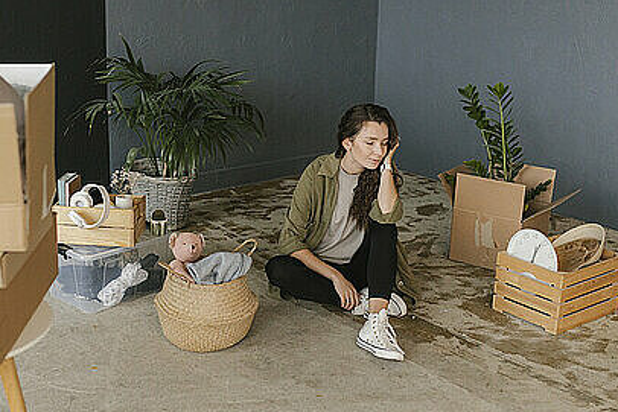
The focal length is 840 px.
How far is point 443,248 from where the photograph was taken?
3.82 metres

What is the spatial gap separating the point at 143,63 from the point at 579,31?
220cm

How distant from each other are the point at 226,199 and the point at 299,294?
1500mm

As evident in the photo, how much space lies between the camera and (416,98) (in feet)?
16.8

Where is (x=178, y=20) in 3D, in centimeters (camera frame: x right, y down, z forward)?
(-67, -96, 430)

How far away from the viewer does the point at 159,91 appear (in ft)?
12.9

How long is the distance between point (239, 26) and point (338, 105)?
0.91 m

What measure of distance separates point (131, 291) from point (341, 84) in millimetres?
2437

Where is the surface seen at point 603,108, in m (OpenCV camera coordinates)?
(1.46, -0.48, 4.22)

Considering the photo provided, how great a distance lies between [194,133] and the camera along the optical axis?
150 inches

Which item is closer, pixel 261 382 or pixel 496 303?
pixel 261 382

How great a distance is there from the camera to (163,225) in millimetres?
3666

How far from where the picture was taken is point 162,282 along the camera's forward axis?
10.5 ft

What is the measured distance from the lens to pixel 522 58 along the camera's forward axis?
453cm

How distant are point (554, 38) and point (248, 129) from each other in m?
1.69

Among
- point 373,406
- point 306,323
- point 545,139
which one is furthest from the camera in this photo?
point 545,139

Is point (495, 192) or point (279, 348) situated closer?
point (279, 348)

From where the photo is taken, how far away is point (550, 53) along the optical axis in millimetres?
4398

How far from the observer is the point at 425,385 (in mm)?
2544

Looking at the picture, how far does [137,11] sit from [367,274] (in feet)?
6.50

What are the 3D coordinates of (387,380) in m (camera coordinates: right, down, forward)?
(0.24, 0.53, 2.57)

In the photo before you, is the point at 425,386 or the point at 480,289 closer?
the point at 425,386

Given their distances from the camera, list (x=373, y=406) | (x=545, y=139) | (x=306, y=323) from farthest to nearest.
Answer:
(x=545, y=139)
(x=306, y=323)
(x=373, y=406)
